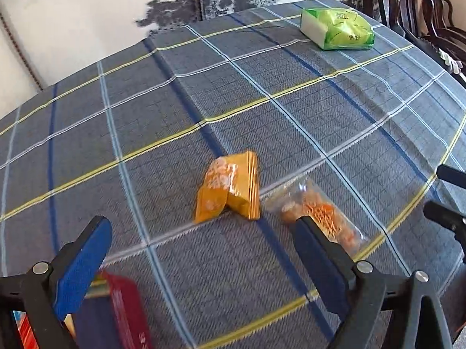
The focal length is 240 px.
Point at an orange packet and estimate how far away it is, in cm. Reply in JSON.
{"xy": [230, 183], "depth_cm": 19.7}
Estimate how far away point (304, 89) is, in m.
0.304
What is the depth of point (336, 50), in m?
0.360
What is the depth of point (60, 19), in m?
0.434
